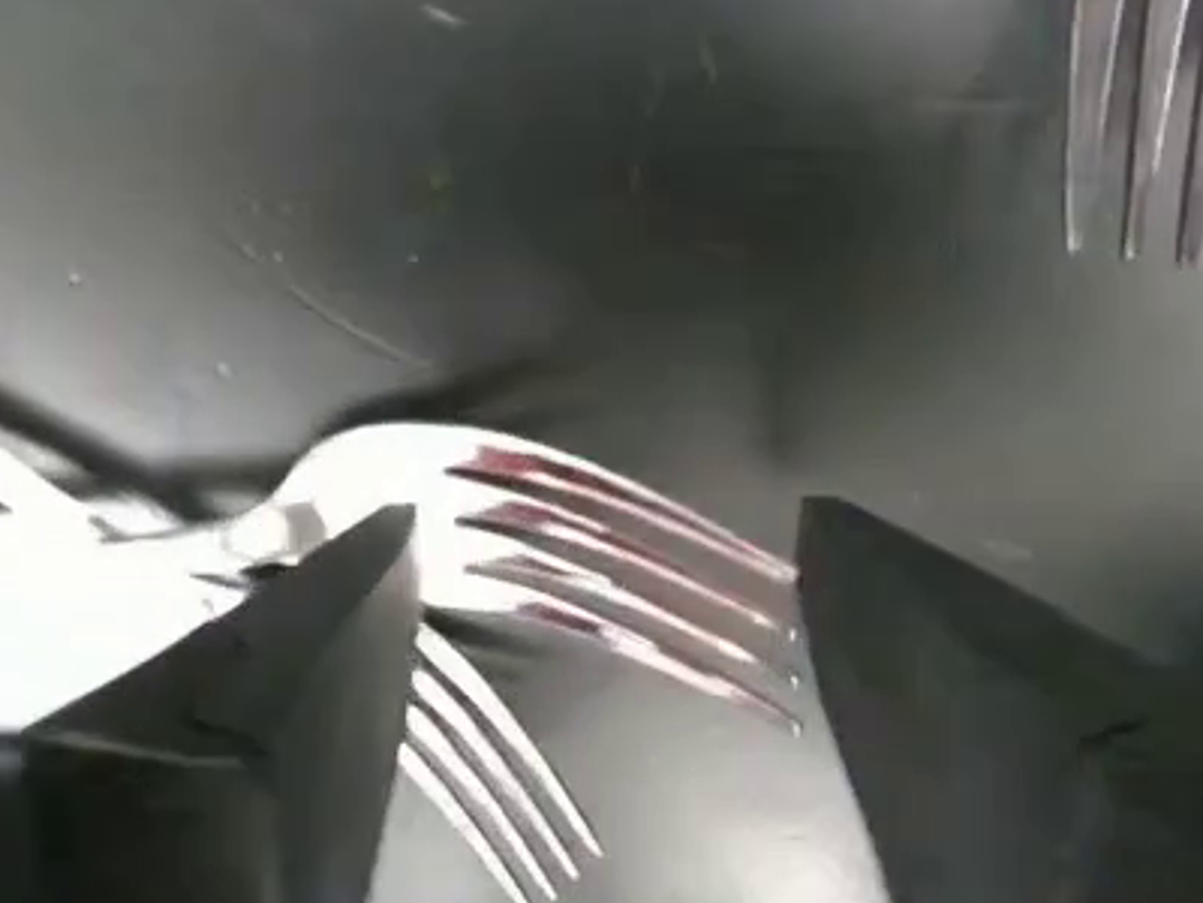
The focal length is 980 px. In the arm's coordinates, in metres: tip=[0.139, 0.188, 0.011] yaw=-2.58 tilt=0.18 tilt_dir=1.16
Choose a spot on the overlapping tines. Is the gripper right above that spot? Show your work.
Overlapping tines: pixel (533, 567)
Going straight down, the gripper lands at: (617, 472)
Error right in the picture: about -0.010 m
Error up in the picture: about -0.016 m
Picture right, in the arm's axes = (cos(yaw), sin(yaw)) = (cos(-2.58), sin(-2.58)) = (-0.846, -0.533)
Picture up, in the arm's axes = (-sin(yaw), cos(yaw)) = (0.533, -0.846)
Move = error right * picture right + error up * picture up = -0.010 * (-0.846, -0.533) + (-0.016) * (0.533, -0.846) = (0.000, 0.019) m
Target = tip + move = (0.139, 0.188) + (0.000, 0.019) = (0.139, 0.207) m
Distance to move = sqrt(0.000^2 + 0.019^2) = 0.019 m
Lined up (within 0.02 m)? 0.019 < 0.02, so yes
